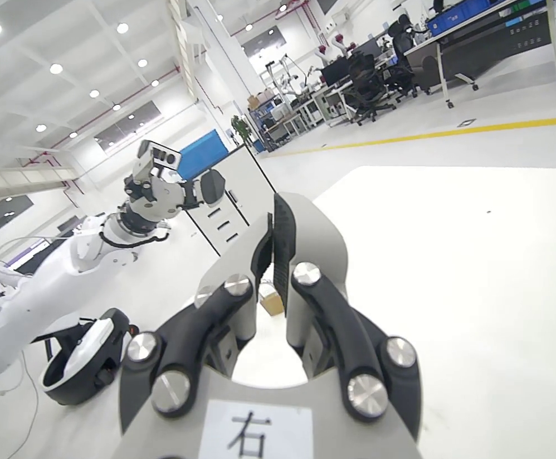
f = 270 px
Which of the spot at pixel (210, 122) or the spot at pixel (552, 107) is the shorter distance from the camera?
The spot at pixel (552, 107).
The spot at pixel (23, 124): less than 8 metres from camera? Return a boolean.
True
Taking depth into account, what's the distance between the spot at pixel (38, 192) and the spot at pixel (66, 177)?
0.63 metres.
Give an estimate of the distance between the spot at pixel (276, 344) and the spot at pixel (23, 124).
6.14 metres.
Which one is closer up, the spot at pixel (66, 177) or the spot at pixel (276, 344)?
The spot at pixel (276, 344).
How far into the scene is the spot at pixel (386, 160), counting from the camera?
2.48 metres.
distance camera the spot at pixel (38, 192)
4.91 metres.
